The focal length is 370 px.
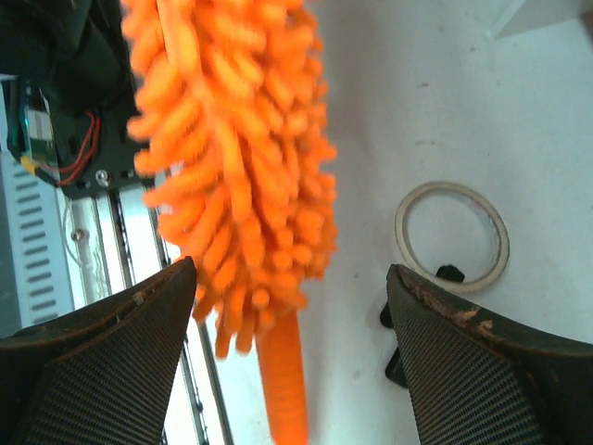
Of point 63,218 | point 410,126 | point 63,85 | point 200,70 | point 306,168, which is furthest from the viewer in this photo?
point 410,126

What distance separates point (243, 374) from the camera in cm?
27.6

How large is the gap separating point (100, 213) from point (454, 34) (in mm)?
355

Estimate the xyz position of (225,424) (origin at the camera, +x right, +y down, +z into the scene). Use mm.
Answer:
(-52, 146, 269)

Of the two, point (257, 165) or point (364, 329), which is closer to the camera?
point (257, 165)

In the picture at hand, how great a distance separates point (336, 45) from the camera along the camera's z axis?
336 mm

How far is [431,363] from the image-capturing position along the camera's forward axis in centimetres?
10.1

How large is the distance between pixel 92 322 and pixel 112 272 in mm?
226

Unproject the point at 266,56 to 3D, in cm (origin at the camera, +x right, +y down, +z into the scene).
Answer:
(-1.1, -6.4, 13.7)

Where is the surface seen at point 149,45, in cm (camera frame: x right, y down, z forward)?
(-5.0, -6.2, 12.6)

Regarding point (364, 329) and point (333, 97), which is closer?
point (364, 329)

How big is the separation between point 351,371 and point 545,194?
223 mm

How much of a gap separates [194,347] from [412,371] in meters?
0.207

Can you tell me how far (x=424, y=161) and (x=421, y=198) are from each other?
34mm

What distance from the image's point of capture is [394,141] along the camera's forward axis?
1.044ft

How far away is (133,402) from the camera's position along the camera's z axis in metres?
0.097

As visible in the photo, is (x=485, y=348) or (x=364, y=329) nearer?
(x=485, y=348)

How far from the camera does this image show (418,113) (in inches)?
12.77

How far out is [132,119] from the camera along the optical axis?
0.304m

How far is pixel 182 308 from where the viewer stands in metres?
0.129

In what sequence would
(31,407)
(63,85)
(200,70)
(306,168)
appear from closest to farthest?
(31,407) → (200,70) → (306,168) → (63,85)

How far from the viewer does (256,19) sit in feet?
0.432

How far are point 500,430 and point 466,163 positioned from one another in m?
0.283
